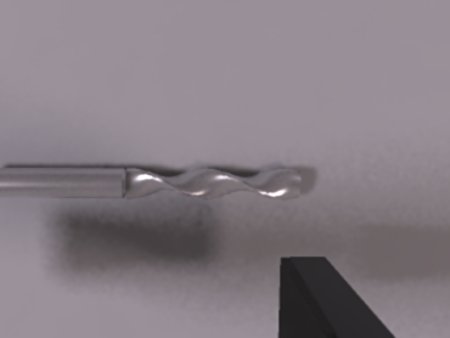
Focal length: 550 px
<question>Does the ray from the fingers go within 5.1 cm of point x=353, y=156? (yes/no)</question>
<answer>no</answer>
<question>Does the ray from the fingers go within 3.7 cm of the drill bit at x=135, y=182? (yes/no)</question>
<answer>yes</answer>
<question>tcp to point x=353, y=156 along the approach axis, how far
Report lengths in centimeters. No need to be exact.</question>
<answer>About 3 cm along the axis.</answer>
